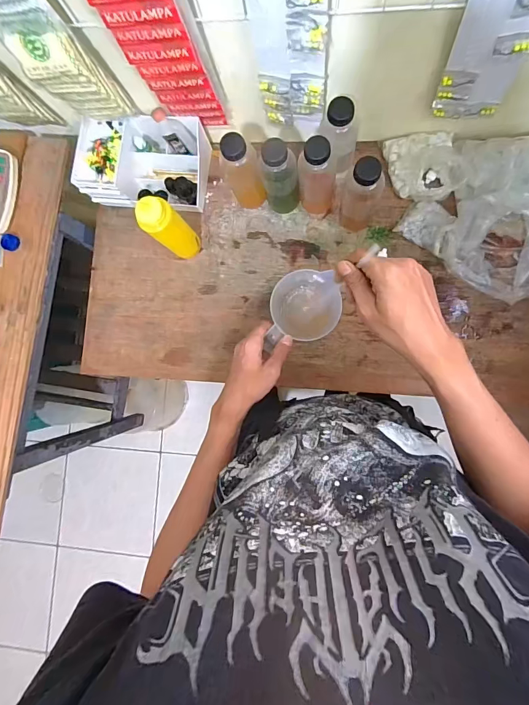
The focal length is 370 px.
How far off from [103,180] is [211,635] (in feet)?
2.378

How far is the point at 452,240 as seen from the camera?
2.135 feet

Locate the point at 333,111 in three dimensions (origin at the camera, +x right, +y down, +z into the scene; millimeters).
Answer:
(106, -370, 540)

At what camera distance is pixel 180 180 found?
0.677 meters

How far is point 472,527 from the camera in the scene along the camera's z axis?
0.269 meters

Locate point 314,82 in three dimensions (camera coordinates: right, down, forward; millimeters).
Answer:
(75, -398, 517)

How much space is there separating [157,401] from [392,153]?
1.179 m

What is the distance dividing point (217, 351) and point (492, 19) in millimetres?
630

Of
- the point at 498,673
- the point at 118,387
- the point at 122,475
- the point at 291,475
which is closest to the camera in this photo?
the point at 498,673

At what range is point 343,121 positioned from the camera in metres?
0.548

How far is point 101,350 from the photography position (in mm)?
775

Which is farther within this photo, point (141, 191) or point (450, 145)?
point (141, 191)

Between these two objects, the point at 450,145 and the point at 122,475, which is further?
the point at 122,475

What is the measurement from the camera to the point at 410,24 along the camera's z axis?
1.594 feet

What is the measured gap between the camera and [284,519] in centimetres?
28.9

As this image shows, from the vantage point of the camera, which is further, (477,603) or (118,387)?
(118,387)

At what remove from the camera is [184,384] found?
59.31 inches

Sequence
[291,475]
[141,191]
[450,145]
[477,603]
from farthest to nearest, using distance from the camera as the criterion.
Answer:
[141,191] > [450,145] > [291,475] > [477,603]

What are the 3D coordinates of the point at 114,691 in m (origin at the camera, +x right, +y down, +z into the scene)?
(-0.080, 0.181, 0.219)

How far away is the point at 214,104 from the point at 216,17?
15.1 centimetres

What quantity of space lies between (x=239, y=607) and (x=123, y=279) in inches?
26.84

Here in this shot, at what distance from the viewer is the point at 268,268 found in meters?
0.730
